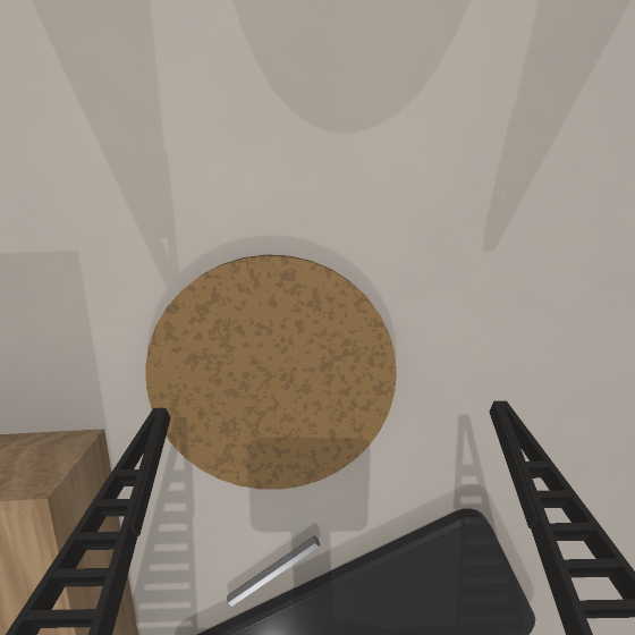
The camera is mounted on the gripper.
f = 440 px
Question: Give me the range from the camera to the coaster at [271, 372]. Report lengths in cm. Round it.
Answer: 16 cm

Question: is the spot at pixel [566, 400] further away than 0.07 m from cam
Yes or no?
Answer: Yes

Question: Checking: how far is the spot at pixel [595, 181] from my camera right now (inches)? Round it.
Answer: 6 in

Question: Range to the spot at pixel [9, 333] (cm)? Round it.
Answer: 15 cm

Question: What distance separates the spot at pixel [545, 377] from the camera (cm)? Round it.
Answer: 17 cm

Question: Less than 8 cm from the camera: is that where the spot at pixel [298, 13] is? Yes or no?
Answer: No

